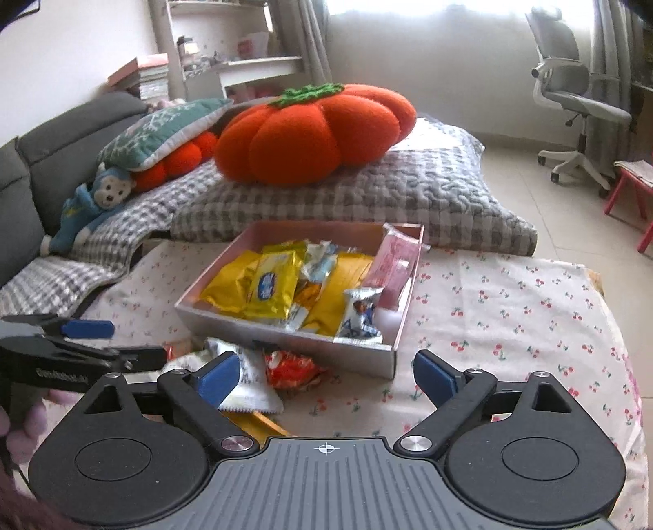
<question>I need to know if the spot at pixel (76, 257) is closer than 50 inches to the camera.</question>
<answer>Yep</answer>
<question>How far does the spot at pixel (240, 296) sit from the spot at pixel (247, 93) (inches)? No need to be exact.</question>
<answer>73</answer>
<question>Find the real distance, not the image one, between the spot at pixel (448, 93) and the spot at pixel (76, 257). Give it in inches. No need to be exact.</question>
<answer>87</answer>
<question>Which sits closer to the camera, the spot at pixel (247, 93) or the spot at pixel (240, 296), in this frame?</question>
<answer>spot at pixel (240, 296)</answer>
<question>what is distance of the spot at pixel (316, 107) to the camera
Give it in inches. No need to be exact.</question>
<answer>17</answer>
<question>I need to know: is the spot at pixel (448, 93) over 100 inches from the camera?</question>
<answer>Nope</answer>
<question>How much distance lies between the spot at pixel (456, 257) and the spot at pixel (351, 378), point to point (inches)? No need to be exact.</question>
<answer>9</answer>
